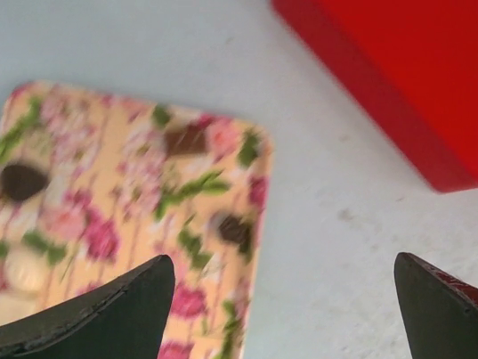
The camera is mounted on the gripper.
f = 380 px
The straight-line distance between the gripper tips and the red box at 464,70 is 9.6 inches.
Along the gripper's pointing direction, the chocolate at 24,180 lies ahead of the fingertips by 5.2 inches.
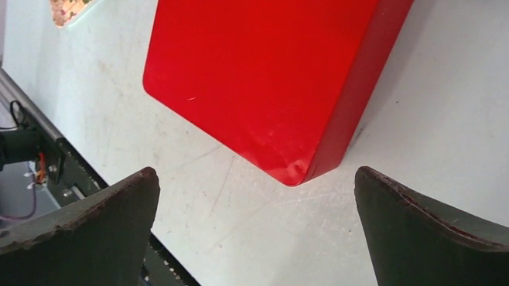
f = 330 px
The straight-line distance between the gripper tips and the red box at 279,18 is 5.0 inches.
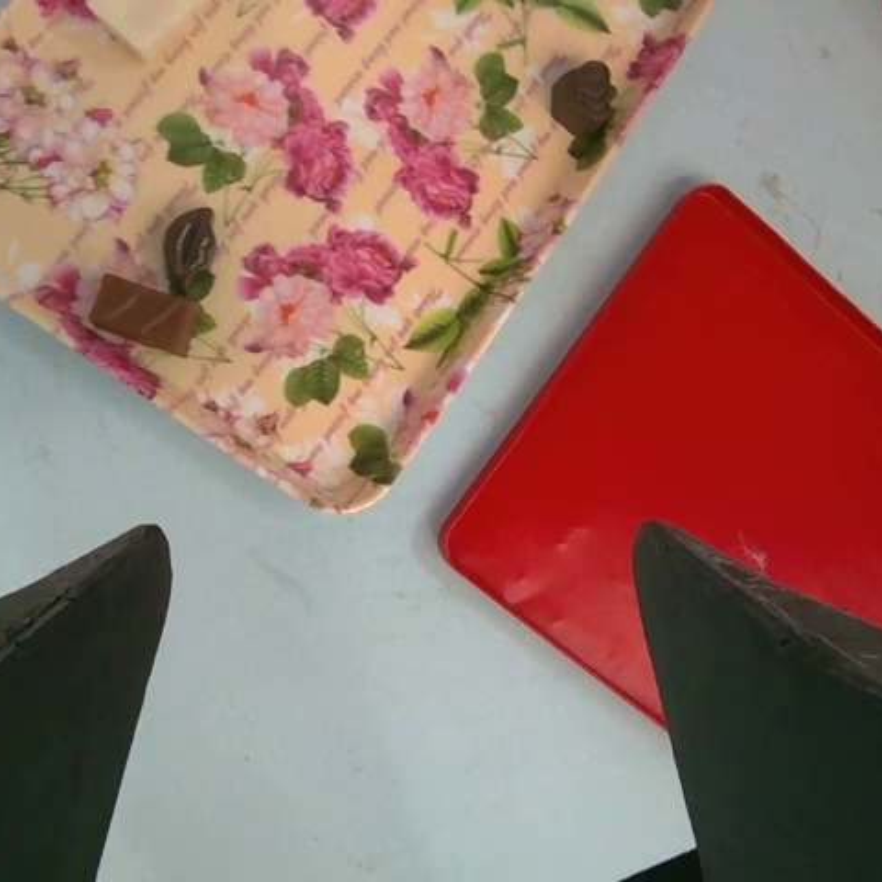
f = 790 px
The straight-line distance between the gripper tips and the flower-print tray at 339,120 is 8.7 inches.
